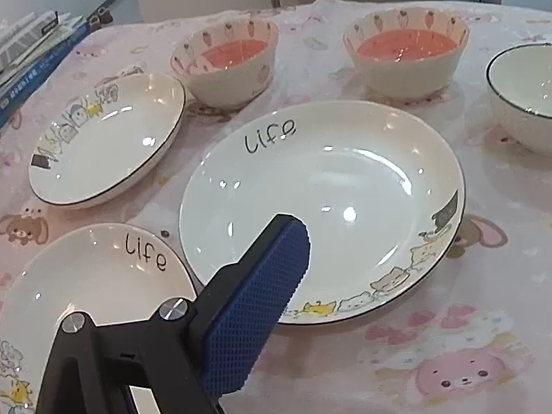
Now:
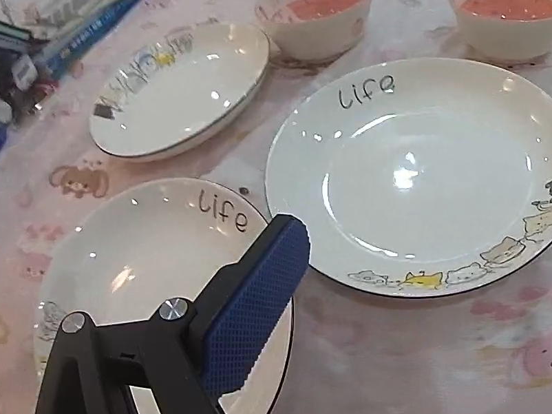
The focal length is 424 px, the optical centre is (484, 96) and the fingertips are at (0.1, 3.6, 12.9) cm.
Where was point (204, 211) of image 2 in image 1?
[129, 253]
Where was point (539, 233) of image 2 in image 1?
[422, 262]
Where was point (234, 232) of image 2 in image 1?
[156, 271]
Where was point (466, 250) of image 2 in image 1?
[357, 280]
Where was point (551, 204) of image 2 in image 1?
[436, 234]
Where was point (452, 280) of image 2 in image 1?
[344, 308]
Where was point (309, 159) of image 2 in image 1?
[217, 202]
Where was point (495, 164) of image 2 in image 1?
[384, 199]
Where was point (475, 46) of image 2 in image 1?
[372, 86]
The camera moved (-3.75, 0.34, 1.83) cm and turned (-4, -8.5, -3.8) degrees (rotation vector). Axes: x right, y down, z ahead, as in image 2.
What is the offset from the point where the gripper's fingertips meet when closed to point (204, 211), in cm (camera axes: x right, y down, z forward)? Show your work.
Same point in image 1: (129, 253)
Lens distortion: too large to triangulate
Estimated depth ≈ 22.2 cm
Right of the camera ≈ -18.1 cm
Down from the camera ≈ 7.4 cm
From the fingertips = (right, down, depth) − fingertips = (-18.1, 7.4, 22.2) − (0.1, 3.6, 12.9) = (-18.2, 3.8, 9.3) cm
Would the fingertips close on that exact spot? no
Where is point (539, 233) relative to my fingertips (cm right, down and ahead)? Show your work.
Same point in image 1: (422, 262)
Lens distortion: too large to triangulate
Estimated depth ≈ 22.5 cm
Right of the camera ≈ 3.0 cm
Down from the camera ≈ 7.6 cm
From the fingertips = (right, down, depth) − fingertips = (3.0, 7.6, 22.5) − (0.1, 3.6, 12.9) = (2.9, 4.0, 9.6) cm
Would the fingertips close on that exact spot? no
